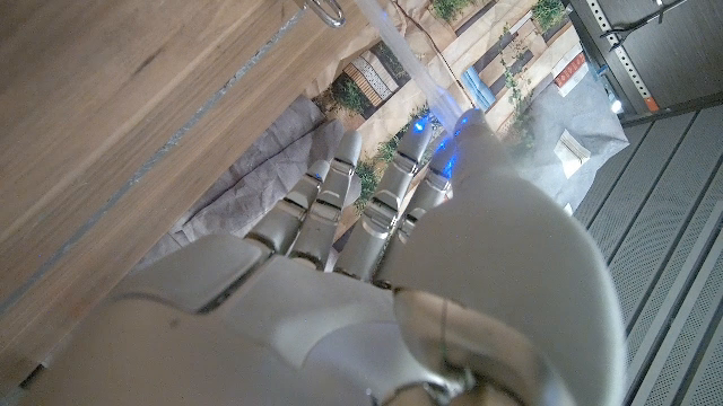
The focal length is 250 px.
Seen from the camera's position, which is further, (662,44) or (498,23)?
(662,44)

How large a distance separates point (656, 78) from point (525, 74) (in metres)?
1.62

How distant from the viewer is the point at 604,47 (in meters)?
1.67

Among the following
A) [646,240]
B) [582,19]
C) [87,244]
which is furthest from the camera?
[582,19]

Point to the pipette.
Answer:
[394,45]

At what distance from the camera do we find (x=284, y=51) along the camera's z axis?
0.40m

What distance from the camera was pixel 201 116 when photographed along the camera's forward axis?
0.34 metres

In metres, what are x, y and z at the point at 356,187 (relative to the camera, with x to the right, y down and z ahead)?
(-0.025, -0.056, 0.632)

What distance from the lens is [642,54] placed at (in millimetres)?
1556

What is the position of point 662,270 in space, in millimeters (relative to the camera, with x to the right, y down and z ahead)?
(1377, 252, 1165)

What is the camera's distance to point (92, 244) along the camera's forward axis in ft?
1.14

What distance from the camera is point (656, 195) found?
1.41 m

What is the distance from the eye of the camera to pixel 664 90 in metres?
1.61

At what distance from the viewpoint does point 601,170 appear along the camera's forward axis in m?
1.80

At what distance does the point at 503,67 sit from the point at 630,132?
1.86 meters

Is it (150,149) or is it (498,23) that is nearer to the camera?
(150,149)

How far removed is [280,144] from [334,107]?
0.523 ft

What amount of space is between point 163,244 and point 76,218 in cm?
29.8
